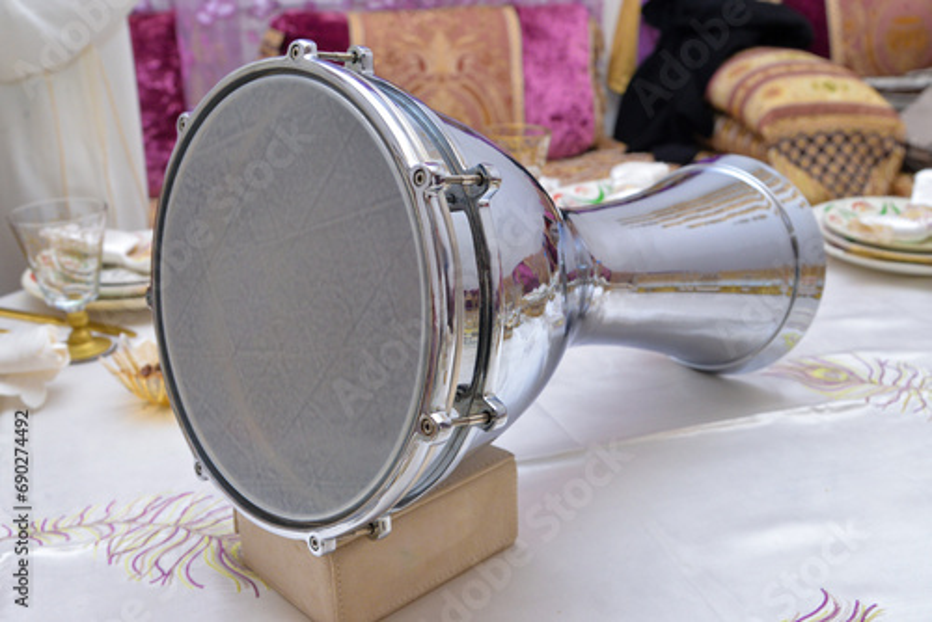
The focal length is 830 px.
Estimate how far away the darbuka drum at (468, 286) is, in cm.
44.6
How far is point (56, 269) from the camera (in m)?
0.773
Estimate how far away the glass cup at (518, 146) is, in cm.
96.4
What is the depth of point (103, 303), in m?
0.837
